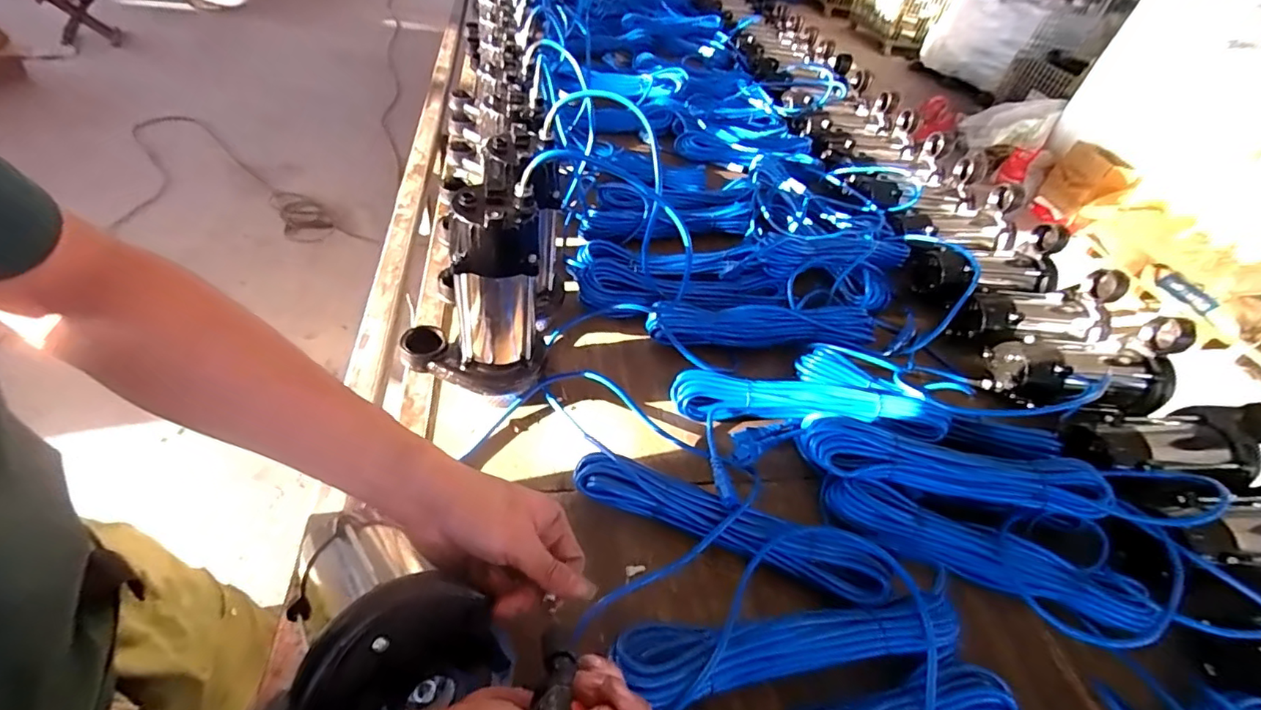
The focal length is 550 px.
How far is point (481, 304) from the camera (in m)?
0.585
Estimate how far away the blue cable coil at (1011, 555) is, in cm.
60.6
